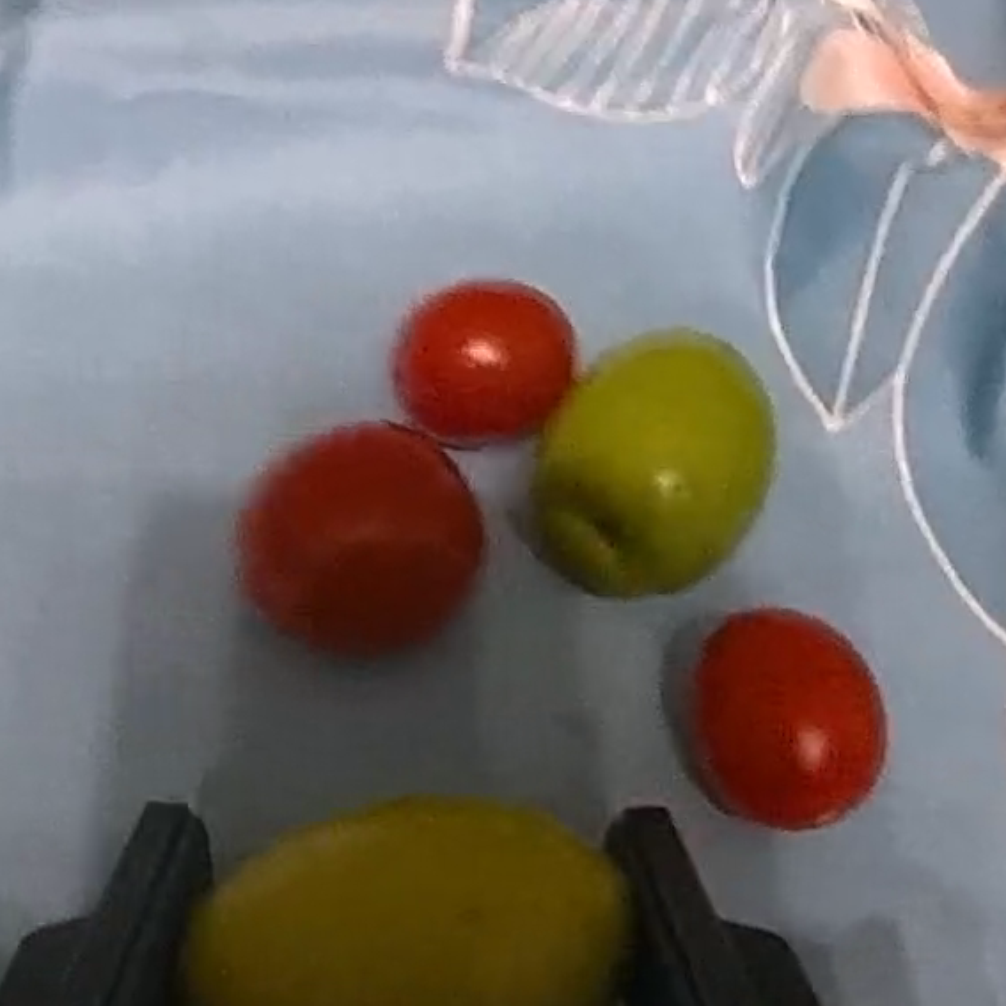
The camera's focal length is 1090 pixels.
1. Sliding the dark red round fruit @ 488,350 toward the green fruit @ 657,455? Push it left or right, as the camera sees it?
right
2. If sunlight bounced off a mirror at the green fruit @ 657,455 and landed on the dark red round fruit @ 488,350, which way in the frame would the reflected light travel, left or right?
left
